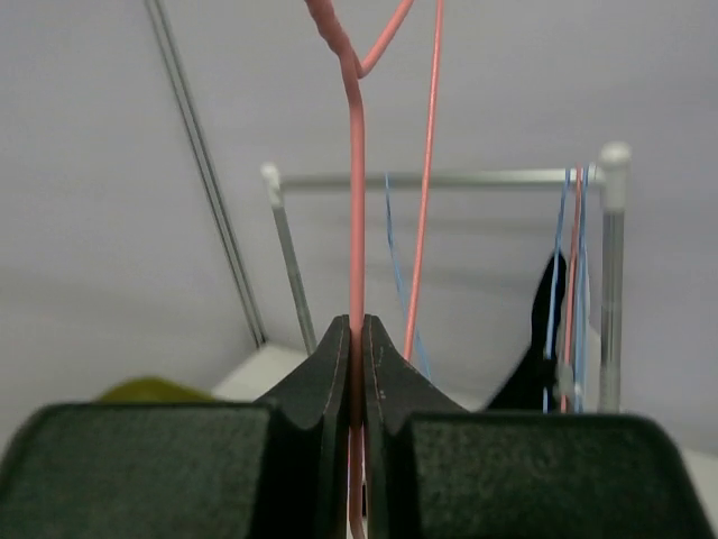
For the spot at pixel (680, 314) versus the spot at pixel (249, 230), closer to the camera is the spot at pixel (680, 314).
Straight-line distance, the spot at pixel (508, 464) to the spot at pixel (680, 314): 766 mm.
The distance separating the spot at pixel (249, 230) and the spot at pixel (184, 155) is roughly 220 mm.
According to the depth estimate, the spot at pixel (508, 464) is 31 mm from the camera.
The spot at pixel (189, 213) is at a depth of 1005 mm.
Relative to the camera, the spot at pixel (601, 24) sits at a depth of 527 mm.
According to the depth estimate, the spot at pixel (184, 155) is 977 mm from the camera.
